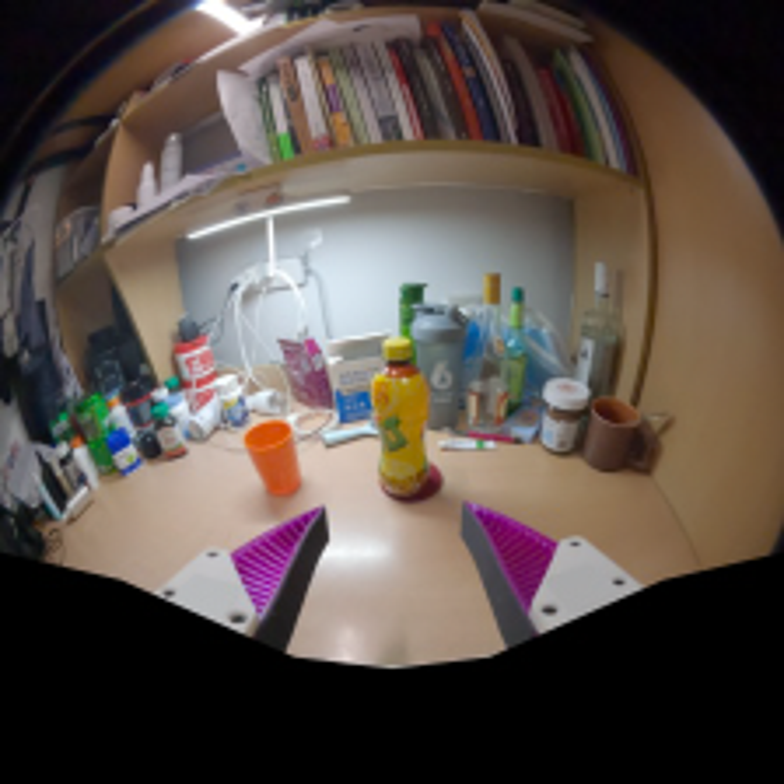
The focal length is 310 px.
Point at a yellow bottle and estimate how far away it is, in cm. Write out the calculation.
Pixel: (400, 397)
Edges: (376, 416), (425, 416)
Apparent size = 425 - 376 = 49 px
Actual size ≈ 5.7 cm
Distance from the camera = focal length × actual size / apparent size = 310 × 5.7 / 49 = 36.1 cm
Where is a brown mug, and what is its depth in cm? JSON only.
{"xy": [617, 435], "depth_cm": 37.0}
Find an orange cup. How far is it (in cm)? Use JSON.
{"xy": [274, 470], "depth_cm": 39.3}
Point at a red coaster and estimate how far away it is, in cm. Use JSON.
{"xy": [435, 484], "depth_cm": 42.5}
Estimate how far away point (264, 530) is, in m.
0.358
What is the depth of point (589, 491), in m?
0.372
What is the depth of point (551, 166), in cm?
29.8
